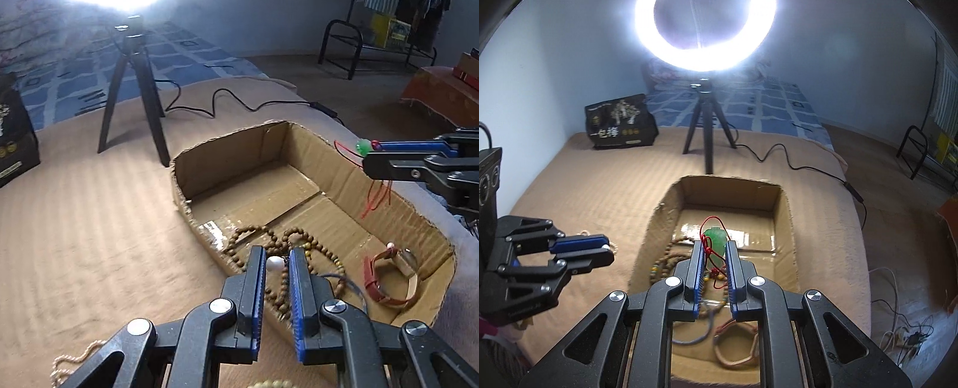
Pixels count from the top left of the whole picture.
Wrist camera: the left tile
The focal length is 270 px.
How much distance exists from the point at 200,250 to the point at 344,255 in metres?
0.14

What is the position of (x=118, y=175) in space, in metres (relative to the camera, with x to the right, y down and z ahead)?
(-0.160, -0.023, 0.325)

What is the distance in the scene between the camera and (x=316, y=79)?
4.849ft

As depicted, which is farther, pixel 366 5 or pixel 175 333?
pixel 366 5

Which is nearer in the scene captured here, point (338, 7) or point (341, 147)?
point (341, 147)

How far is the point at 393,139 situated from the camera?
1.06 m

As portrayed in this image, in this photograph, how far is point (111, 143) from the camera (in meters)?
0.37

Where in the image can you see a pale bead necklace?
(68, 359)

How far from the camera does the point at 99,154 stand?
35.3cm

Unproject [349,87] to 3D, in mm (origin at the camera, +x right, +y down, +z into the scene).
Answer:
(663, -660, 1439)

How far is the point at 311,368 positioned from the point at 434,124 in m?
1.61

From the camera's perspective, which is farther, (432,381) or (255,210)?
(255,210)

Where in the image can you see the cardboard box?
[404,195]

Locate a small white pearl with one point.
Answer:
(275, 262)

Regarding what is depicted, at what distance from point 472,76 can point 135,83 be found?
1.85 meters

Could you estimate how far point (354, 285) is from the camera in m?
0.22

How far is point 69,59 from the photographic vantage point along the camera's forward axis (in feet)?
2.42

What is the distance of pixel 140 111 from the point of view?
0.44 metres

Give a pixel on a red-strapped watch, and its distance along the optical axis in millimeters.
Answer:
(387,277), 228 millimeters

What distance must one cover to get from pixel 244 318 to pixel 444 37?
10.525 ft

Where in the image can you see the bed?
(72, 243)

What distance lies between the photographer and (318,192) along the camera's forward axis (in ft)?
1.02
